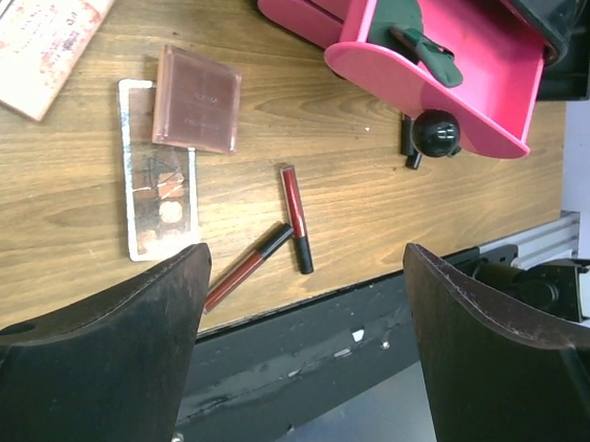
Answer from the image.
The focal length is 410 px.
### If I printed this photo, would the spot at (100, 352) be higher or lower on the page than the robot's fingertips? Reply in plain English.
The spot at (100, 352) is lower in the photo.

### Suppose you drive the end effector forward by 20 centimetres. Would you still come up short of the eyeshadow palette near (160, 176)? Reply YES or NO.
NO

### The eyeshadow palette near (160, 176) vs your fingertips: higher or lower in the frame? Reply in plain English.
The eyeshadow palette near (160, 176) is higher in the frame.

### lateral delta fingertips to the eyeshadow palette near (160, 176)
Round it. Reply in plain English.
11 centimetres left.

